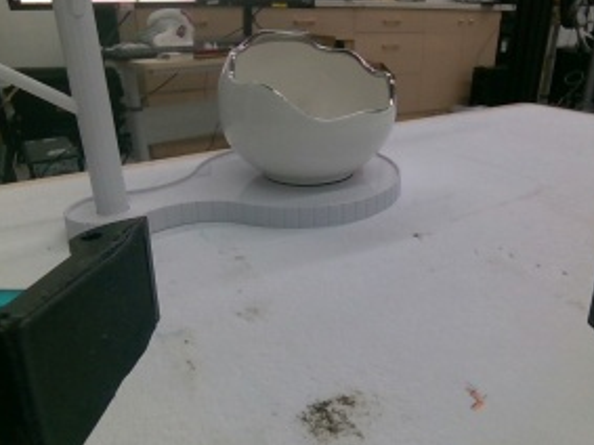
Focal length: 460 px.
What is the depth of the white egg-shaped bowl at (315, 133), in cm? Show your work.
Actual size ≈ 12.5 cm
Opposite edges: (220, 81), (384, 141)
Size in pixels = √((384 - 220)² + (141 - 81)²) = 175 px
Depth = focal length · actual size / size in pixels = 460 · 12.5 / 175 = 32.9 cm
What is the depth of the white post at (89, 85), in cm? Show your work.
Actual size ≈ 1.9 cm
Opposite edges: (72, 89), (105, 82)
Size in pixels = √((105 - 72)² + (89 - 82)²) = 34 px
Depth = focal length · actual size / size in pixels = 460 · 1.9 / 34 = 25.7 cm
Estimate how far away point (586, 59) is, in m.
3.558
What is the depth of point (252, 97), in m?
0.301
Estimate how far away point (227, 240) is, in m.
0.285
